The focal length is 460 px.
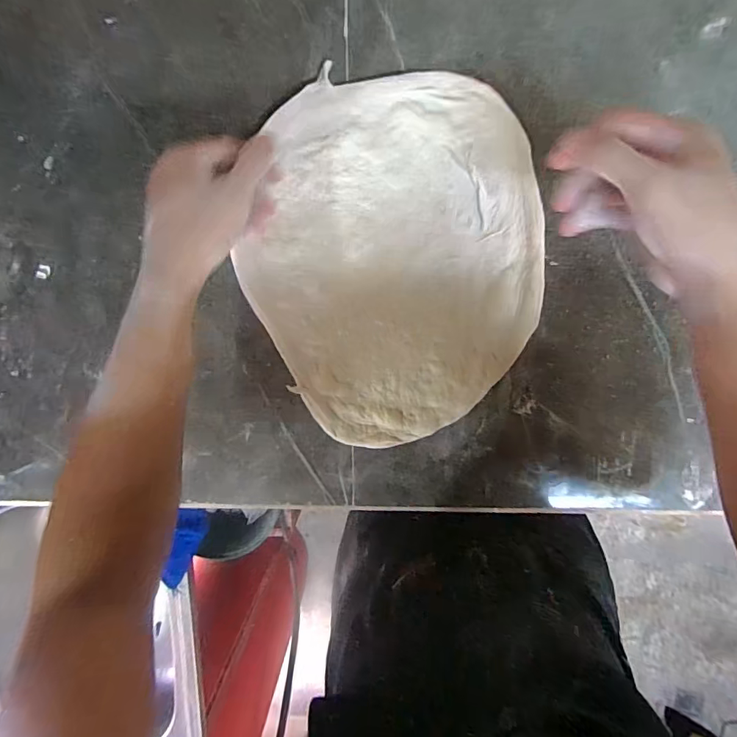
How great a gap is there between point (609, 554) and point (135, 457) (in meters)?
1.60

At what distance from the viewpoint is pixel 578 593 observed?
0.55 meters

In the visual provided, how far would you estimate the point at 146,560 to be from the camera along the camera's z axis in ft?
1.17

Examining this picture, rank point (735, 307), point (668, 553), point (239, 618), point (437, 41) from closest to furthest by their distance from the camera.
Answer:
point (735, 307) < point (437, 41) < point (239, 618) < point (668, 553)

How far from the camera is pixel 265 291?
1.522 ft

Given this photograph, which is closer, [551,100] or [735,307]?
[735,307]

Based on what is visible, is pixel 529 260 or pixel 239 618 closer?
pixel 529 260

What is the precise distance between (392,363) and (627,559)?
57.35 inches

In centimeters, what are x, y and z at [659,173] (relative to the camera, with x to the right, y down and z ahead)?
(17.3, -11.6, 27.6)

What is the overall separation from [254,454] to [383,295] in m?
0.22

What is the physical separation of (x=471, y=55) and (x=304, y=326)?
0.978 ft

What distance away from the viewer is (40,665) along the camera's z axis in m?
0.30

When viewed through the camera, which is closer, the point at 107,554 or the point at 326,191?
the point at 107,554

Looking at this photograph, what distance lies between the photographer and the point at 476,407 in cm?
48.3

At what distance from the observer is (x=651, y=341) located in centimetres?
46.2

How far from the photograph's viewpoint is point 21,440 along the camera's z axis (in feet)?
1.72

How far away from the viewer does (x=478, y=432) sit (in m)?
0.49

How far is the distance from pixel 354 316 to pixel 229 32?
11.65 inches

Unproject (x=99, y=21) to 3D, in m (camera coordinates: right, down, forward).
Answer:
(-0.260, -0.335, 0.449)

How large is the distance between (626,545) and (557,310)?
1.38 metres

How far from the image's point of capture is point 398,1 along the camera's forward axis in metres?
0.42

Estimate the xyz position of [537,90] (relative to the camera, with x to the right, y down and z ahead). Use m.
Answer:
(0.157, -0.257, 0.430)

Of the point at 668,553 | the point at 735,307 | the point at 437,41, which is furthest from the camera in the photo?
the point at 668,553
